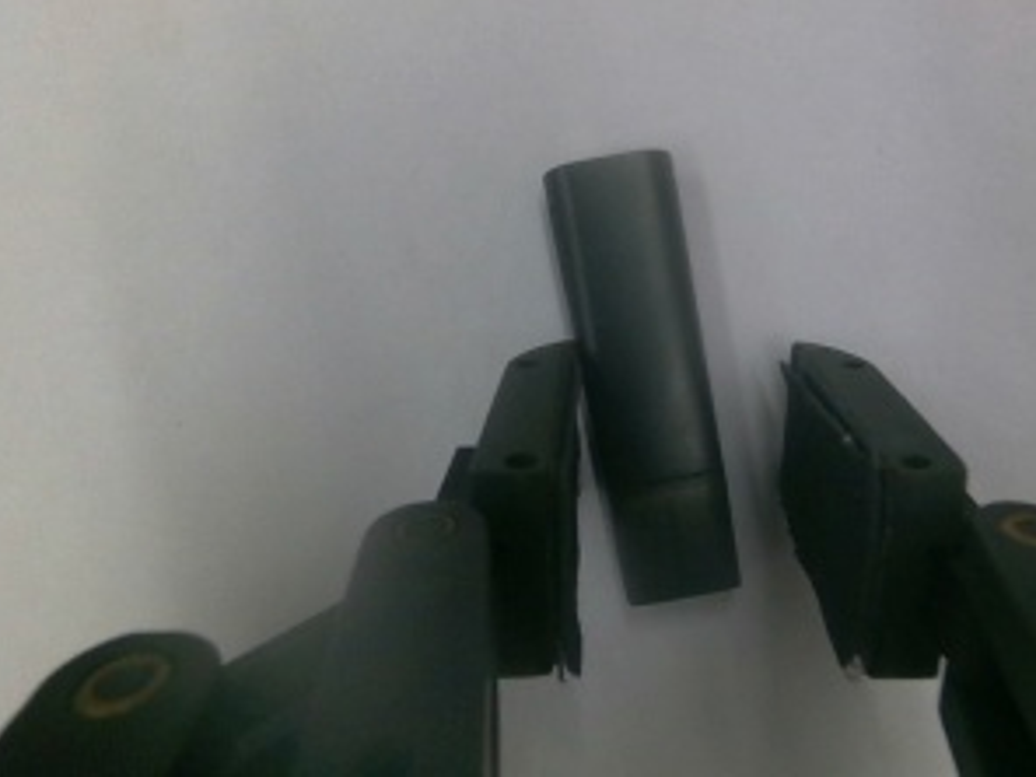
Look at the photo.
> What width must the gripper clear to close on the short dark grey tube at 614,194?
~1.5 centimetres
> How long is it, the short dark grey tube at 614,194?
~5.2 centimetres
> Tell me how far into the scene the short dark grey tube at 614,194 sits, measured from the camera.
~9.0 centimetres
